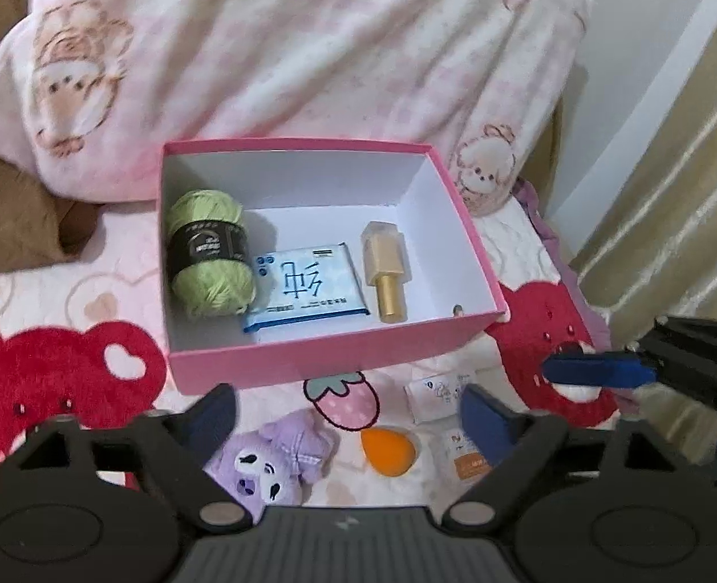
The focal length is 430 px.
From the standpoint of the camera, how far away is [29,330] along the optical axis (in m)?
0.314

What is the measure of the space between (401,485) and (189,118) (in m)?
0.388

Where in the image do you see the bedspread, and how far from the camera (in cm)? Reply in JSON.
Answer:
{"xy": [44, 373], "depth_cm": 30.3}

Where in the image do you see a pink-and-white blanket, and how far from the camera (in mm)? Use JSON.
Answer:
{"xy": [311, 52], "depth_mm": 352}

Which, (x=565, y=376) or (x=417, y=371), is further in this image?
(x=417, y=371)

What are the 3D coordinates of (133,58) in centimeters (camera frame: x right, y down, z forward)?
(-18.6, -19.5, 27.9)

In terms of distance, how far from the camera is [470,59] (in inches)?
15.69

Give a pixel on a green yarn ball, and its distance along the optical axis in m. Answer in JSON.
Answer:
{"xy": [210, 256], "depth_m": 0.338}

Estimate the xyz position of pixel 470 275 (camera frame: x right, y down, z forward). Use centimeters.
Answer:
(11.0, -1.5, 40.8)

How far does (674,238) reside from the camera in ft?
2.111

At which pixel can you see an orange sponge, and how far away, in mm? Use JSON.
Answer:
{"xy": [388, 450], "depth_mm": 348}

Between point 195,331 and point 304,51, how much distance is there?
280 mm

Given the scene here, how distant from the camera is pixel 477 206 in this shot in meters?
0.544

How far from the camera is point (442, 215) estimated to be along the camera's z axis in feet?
1.455

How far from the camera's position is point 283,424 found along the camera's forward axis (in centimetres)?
33.5

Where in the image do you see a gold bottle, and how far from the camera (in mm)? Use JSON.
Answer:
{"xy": [386, 269], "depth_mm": 439}

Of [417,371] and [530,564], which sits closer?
[530,564]

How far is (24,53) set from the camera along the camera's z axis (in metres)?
0.234

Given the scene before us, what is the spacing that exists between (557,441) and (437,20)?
419mm

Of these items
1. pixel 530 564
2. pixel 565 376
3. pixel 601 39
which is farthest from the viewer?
pixel 601 39

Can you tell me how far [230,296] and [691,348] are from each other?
32.6cm

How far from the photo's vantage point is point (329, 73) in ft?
1.227

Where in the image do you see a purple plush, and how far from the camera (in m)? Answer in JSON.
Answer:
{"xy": [271, 459], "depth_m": 0.310}
